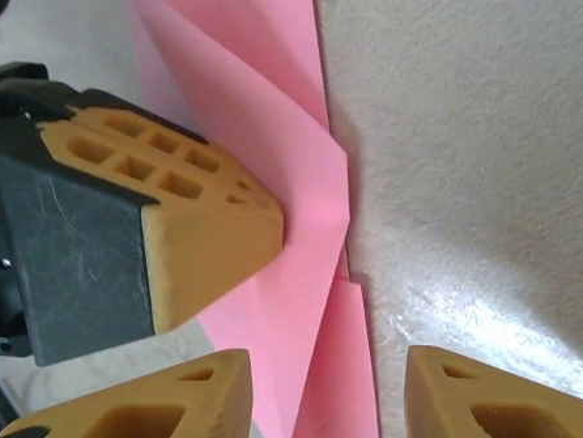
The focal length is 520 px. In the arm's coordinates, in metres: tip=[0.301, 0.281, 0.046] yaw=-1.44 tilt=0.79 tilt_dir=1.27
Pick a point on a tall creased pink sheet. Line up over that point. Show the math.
Tall creased pink sheet: at (222, 21)
Spot straight below the gripper: (433, 314)
Error right in the image ≈ -0.073 m
Error up in the image ≈ 0.072 m
Image right, in the arm's axes = (cos(yaw), sin(yaw)) = (cos(-1.44), sin(-1.44)) = (0.130, -0.991)
Image up, in the arm's axes = (-sin(yaw), cos(yaw)) = (0.991, 0.130)
Move = error right × image right + error up × image up = -0.073 × (0.130, -0.991) + 0.072 × (0.991, 0.130) = (0.062, 0.082) m
Target = tip + move = (0.301, 0.281) + (0.062, 0.082) = (0.363, 0.363) m
Length of the move = √(0.062² + 0.082²) = 0.103 m
Lined up already (within 0.02 m)? 0.103 ≥ 0.02, so no
